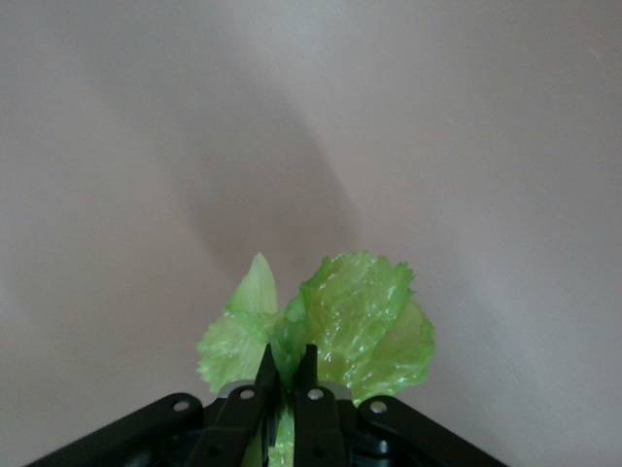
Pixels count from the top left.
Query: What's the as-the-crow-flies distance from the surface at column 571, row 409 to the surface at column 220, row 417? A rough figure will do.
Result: about 34 centimetres
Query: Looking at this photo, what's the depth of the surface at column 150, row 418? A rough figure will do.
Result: about 10 centimetres
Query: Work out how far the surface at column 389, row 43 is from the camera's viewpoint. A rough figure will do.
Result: about 26 centimetres
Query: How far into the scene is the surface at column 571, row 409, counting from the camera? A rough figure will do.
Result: about 32 centimetres
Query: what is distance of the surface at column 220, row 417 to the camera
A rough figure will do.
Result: about 10 centimetres
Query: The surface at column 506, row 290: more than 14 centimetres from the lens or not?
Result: yes
